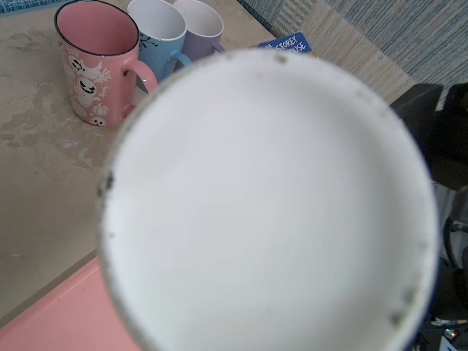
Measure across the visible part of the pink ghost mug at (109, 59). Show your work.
Physical span ≈ 8.7 cm
Edge pixels: (63, 69), (138, 53)
Span in pixels = √((138 − 63)² + (69 − 53)²) = 77 px
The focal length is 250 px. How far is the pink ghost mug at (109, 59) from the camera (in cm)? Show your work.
Depth = focal length × physical span ÷ span in pixels = 250 × 8.7 ÷ 77 = 28.2 cm
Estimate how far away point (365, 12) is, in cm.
51.2
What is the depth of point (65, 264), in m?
0.27
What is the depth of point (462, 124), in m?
0.18
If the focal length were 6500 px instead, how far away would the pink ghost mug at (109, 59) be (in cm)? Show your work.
Depth = focal length × physical span ÷ span in pixels = 6500 × 8.7 ÷ 77 = 734.4 cm
